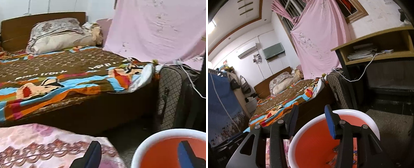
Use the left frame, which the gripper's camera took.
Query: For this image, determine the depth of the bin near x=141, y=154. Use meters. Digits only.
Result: 0.274
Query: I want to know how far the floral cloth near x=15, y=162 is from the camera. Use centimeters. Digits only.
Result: 20.0
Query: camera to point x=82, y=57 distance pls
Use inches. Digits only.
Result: 58.3
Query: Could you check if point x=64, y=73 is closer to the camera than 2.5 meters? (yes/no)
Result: yes
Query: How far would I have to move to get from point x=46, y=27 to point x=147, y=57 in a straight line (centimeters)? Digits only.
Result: 144.2
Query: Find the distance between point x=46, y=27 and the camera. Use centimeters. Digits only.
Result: 193.5
